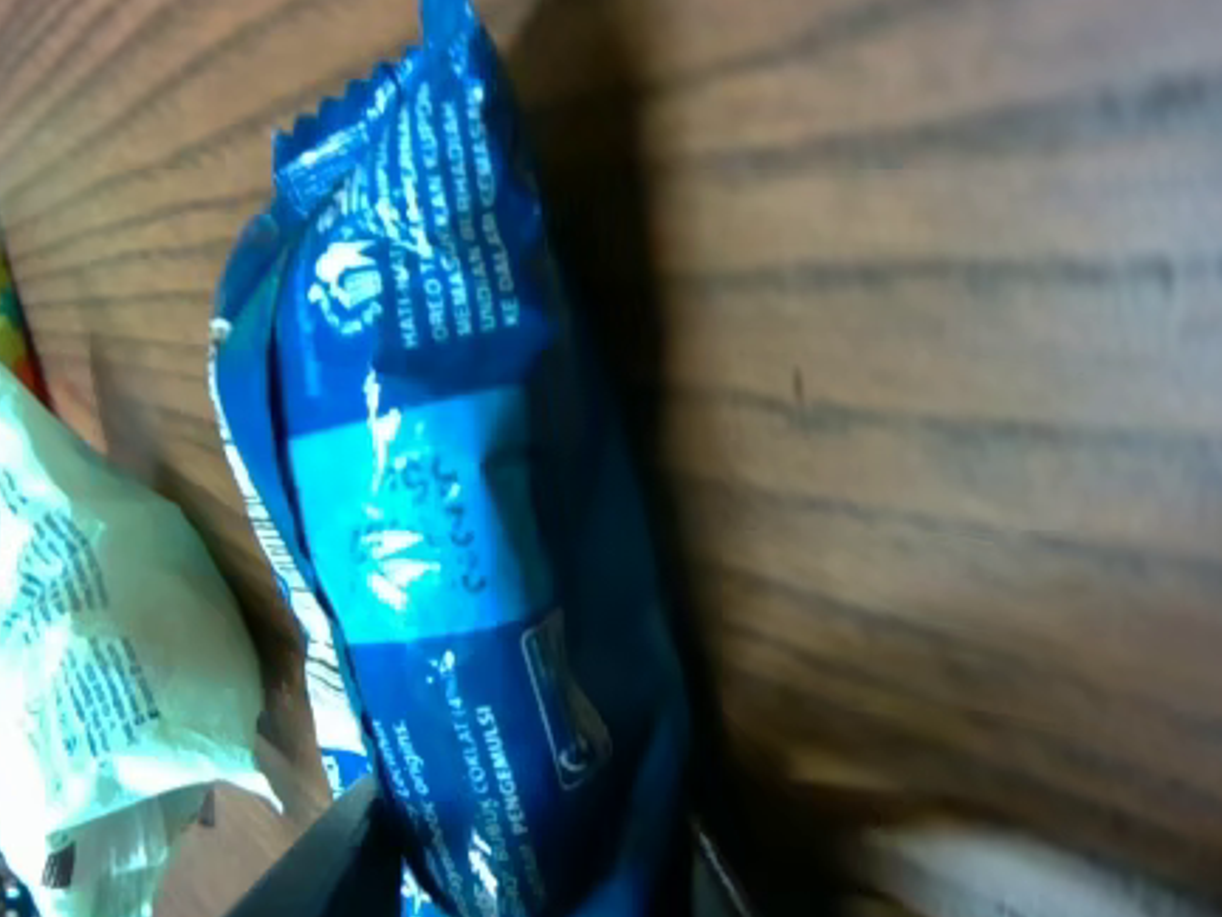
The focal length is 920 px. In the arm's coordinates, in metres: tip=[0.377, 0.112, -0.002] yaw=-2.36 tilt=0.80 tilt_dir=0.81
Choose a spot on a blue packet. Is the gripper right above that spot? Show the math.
Blue packet: at (413, 402)
Going straight down, the gripper lands at: (531, 828)
Gap right in the picture: about -0.001 m
Gap up in the picture: about 0.050 m
Picture right, in the arm's axes = (cos(yaw), sin(yaw)) = (cos(-2.36), sin(-2.36)) = (-0.710, -0.704)
Picture up, in the arm's axes = (-sin(yaw), cos(yaw)) = (0.704, -0.710)
Move = gap right * picture right + gap up * picture up = -0.001 * (-0.710, -0.704) + 0.050 * (0.704, -0.710) = (0.036, -0.035) m
Target = tip + move = (0.377, 0.112) + (0.036, -0.035) = (0.413, 0.077) m
Distance to move = sqrt(0.036^2 + (-0.035)^2) = 0.050 m
Lined up (within 0.02 m)? 0.050 >= 0.02, so no
